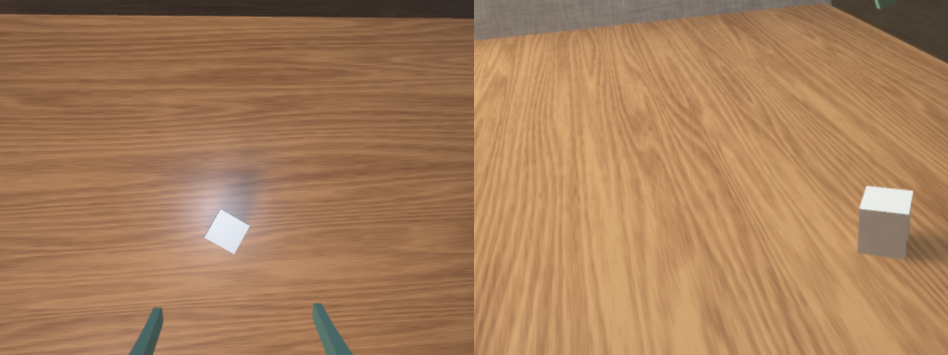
How far does the camera sit from the block seen at (227, 231), in centimeters? Tell me briefly.

27.4 centimeters, roughly.

Camera-to-point (302, 236) range, in centimeters? Tell me briefly.

About 31.6 centimeters.

Where along the depth axis is point (77, 196), counting from the camera, in centimeters? Tell me briefly.

Its depth is about 30.2 centimeters.

In this picture, how far from the camera is point (353, 156), in centimeters? Tell me briefly.

Close to 33.2 centimeters.

How far does the camera sit from point (23, 279), in centimeters? Tell me briefly.

Maybe 28.8 centimeters.

For the log: distance between point (77, 196) and the block seen at (227, 231), in centimeters? Tell me briefly.

Around 18.0 centimeters.

